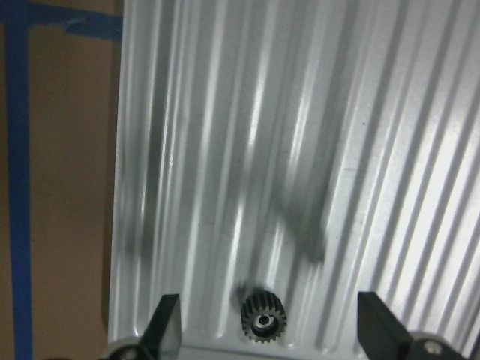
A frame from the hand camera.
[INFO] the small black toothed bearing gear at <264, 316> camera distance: 17.2 cm
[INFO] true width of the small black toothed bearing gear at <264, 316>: 2.1 cm
